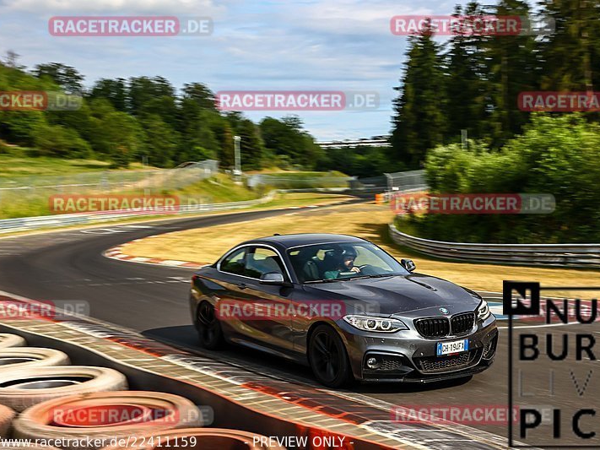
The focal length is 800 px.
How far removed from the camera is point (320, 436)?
493 cm

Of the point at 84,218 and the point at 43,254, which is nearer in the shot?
the point at 43,254

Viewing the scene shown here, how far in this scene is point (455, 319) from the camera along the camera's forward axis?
26.4 ft

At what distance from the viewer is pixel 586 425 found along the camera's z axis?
652 centimetres

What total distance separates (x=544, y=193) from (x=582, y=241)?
2.36 meters

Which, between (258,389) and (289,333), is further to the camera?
(289,333)

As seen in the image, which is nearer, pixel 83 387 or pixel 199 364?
pixel 83 387

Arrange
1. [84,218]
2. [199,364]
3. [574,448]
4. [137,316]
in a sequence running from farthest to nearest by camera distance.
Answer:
[84,218]
[137,316]
[199,364]
[574,448]

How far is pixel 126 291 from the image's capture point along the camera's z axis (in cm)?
1643

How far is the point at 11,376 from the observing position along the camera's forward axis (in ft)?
23.0

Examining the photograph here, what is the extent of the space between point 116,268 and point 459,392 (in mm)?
15532

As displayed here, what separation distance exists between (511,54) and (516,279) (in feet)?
188

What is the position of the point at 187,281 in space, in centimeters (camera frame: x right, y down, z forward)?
(-261, 132, 1850)

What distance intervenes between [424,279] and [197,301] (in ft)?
10.7

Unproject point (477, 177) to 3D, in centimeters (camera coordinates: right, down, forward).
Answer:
(715, -191, 3207)

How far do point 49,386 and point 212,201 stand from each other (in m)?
65.9

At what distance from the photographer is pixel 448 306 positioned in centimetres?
814

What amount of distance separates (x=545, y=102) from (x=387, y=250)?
36.8 meters

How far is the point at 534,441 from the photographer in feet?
19.8

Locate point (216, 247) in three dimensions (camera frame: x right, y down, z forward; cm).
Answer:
(-345, 94, 3284)

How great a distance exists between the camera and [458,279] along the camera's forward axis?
66.0ft

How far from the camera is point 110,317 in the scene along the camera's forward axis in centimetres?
1309

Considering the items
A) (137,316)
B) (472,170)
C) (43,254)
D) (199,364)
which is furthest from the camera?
(472,170)
